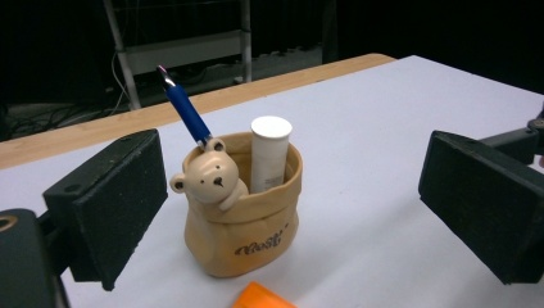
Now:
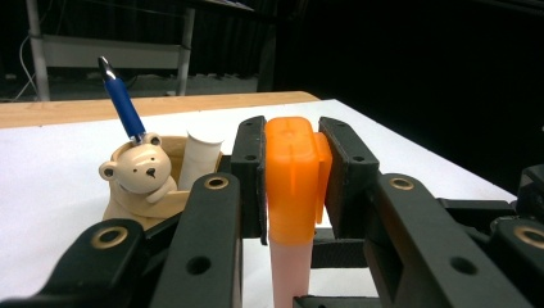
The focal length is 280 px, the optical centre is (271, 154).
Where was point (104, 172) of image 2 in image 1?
[175, 186]
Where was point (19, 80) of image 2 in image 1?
[116, 91]
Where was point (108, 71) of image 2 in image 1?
[167, 79]
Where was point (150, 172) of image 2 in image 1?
[217, 181]
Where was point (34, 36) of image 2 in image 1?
[119, 51]
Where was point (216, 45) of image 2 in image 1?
[274, 21]
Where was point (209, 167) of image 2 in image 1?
[279, 163]
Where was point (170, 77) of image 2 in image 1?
[235, 63]
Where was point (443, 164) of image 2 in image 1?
out of view
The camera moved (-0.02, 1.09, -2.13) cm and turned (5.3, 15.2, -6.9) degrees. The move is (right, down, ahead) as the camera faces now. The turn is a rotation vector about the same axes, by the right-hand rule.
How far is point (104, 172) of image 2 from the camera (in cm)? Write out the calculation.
Same point in image 1: (175, 186)
Lens distortion: small
With the camera's turn undone = (175, 186) rotated by (-5.3, -15.2, 6.9) degrees = (74, 201)
Shift in x = 74 - 104 = -30 px
Pixels from centre = 74 - 271 = -197 px
Depth = (focal length * move right - pixels from centre * move ahead) / shift = (280 * (-0.02) - (-197) * (-2.13)) / (-30) = (-5.6 - 419.61) / (-30) = -425.21 / (-30) = 14.2 cm
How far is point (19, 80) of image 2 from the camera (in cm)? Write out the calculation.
Same point in image 1: (116, 91)
Lens distortion: small
With the camera's turn undone = (116, 91) rotated by (-5.3, -15.2, 6.9) degrees = (14, 81)
Shift in x = 14 - 19 = -5 px, too small to triangulate
Depth ≈ 140.1 cm
